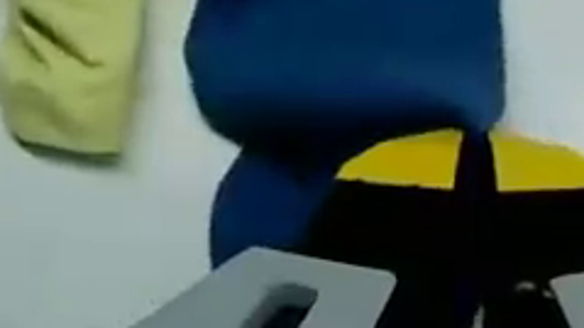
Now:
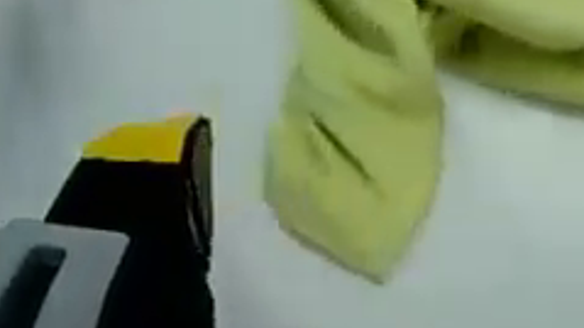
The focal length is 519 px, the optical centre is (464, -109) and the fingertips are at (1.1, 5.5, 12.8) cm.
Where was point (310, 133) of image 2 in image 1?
[24, 35]
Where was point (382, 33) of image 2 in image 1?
out of view
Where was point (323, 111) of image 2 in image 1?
[26, 0]
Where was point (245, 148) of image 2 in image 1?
out of view
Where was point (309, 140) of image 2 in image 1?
[26, 43]
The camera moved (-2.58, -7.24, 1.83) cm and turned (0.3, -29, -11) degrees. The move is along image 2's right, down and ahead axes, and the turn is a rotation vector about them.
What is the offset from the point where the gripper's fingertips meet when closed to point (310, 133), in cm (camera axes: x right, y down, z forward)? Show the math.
In image 1: (24, 35)
Lens distortion: too large to triangulate
Estimated depth ≈ 19.6 cm
Right of the camera ≈ -6.5 cm
Down from the camera ≈ 10.3 cm
Offset = (right, down, depth) − fingertips = (-6.5, 10.3, 19.6) − (1.1, 5.5, 12.8) = (-7.6, 4.8, 6.8) cm
Is that point where the fingertips would close? no
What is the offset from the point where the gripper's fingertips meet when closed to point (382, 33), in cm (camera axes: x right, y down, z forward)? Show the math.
In image 1: out of view, so can't triangulate
Estimated depth ≈ 21.3 cm
Right of the camera ≈ -3.5 cm
Down from the camera ≈ 6.0 cm
Offset = (right, down, depth) − fingertips = (-3.5, 6.0, 21.3) − (1.1, 5.5, 12.8) = (-4.6, 0.5, 8.5) cm
Is that point where the fingertips would close? no
